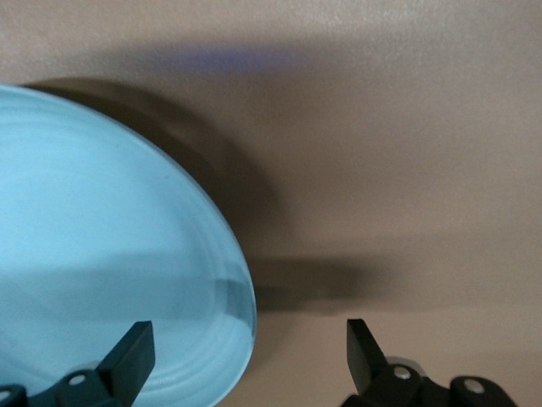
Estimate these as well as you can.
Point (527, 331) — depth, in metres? About 0.175 metres
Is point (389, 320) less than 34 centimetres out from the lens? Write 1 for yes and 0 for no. 1
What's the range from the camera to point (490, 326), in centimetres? About 17.5 centimetres
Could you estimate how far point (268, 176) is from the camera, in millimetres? About 150 millimetres
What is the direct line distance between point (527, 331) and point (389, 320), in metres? About 0.073 metres
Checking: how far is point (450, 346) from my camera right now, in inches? About 7.2 inches
